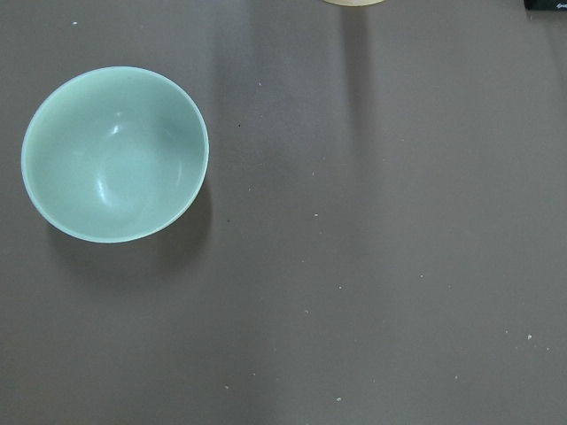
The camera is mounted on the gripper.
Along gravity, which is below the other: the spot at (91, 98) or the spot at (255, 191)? spot at (255, 191)
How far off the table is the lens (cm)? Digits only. 34.5
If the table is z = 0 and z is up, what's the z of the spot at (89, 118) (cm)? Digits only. 2.5
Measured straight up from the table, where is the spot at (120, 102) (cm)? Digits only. 2.7
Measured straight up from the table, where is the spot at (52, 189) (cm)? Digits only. 3.5
